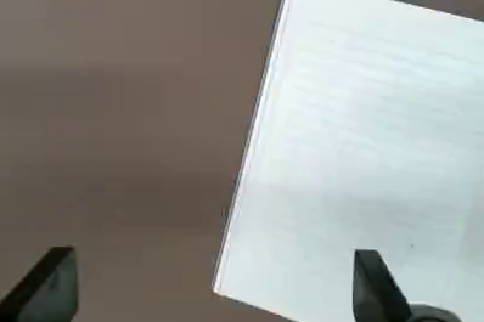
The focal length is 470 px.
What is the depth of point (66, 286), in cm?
13.2
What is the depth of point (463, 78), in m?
0.279
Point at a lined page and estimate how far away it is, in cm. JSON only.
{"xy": [382, 96], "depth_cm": 28.4}
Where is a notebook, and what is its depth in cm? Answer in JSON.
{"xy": [455, 145], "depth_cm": 28.5}
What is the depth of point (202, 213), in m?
0.307
